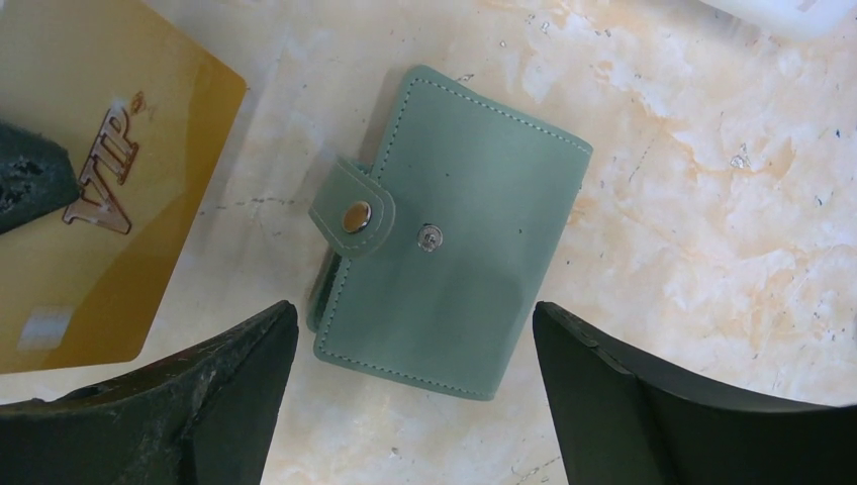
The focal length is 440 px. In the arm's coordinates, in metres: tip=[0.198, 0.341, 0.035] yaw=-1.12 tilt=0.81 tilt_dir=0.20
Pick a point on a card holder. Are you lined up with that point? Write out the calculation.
Card holder: at (456, 231)
Going straight down, the gripper lands at: (414, 302)
Error right in the image: about 0.014 m
Error up in the image: about 0.024 m
Image right, in the arm's axes = (cos(yaw), sin(yaw)) = (cos(-1.12), sin(-1.12)) = (0.436, -0.900)
Image up, in the arm's axes = (-sin(yaw), cos(yaw)) = (0.900, 0.436)
Move = error right * image right + error up * image up = 0.014 * (0.436, -0.900) + 0.024 * (0.900, 0.436) = (0.028, -0.002) m
New position = tip + move = (0.198, 0.341) + (0.028, -0.002) = (0.226, 0.339) m
Distance to move = sqrt(0.028^2 + (-0.002)^2) = 0.028 m
Lined up (within 0.02 m)? 0.028 >= 0.02, so no
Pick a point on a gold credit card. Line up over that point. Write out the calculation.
Gold credit card: at (92, 212)
Going straight down, the gripper lands at: (414, 302)
Error right in the image: about -0.082 m
Error up in the image: about 0.032 m
Image right, in the arm's axes = (cos(yaw), sin(yaw)) = (cos(-1.12), sin(-1.12)) = (0.436, -0.900)
Image up, in the arm's axes = (-sin(yaw), cos(yaw)) = (0.900, 0.436)
Move = error right * image right + error up * image up = -0.082 * (0.436, -0.900) + 0.032 * (0.900, 0.436) = (-0.007, 0.088) m
New position = tip + move = (0.198, 0.341) + (-0.007, 0.088) = (0.191, 0.429) m
Distance to move = sqrt((-0.007)^2 + 0.088^2) = 0.088 m
Lined up to begin with (within 0.02 m)? 0.088 >= 0.02, so no
